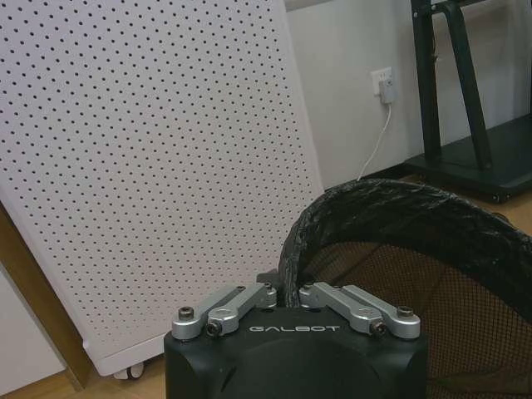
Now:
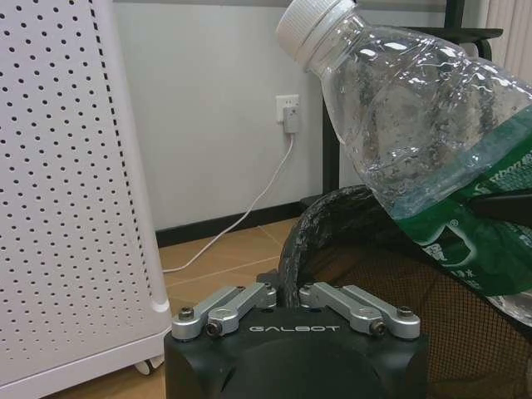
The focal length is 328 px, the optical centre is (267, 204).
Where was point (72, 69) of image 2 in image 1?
[277, 84]
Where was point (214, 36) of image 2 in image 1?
[315, 33]
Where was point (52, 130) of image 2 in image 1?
[267, 126]
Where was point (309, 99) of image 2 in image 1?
[401, 69]
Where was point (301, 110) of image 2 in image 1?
[395, 80]
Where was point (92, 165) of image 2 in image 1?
[290, 146]
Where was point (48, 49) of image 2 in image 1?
[263, 74]
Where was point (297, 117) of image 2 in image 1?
[392, 87]
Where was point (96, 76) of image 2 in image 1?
[290, 86]
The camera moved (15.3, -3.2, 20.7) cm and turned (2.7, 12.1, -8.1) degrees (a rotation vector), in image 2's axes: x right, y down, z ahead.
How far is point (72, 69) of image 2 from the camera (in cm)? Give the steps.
Match in image 1: (277, 84)
Lens distortion: small
With the camera's turn undone = (277, 84) rotated by (-2.7, -12.1, 8.1) degrees = (224, 98)
Parallax in x = 224 - 72 = 152 px
Pixels from centre = 224 - 267 = -43 px
Depth = (focal length * move right - pixels from centre * move ahead) / parallax = (328 * 15.3 - (-43) * 20.7) / 152 = (5018.4 - (-890.1)) / 152 = 5908.5 / 152 = 38.9 cm
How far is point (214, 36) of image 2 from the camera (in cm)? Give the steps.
Match in image 1: (315, 33)
Lens distortion: small
With the camera's turn undone = (315, 33) rotated by (-2.7, -12.1, 8.1) degrees = (267, 58)
Parallax in x = 267 - 214 = 53 px
Pixels from centre = 267 - 267 = 0 px
Depth = (focal length * move right - pixels from centre * move ahead) / parallax = (328 * 15.3 - 0 * 20.7) / 53 = (5018.4 - 0) / 53 = 5018.4 / 53 = 94.7 cm
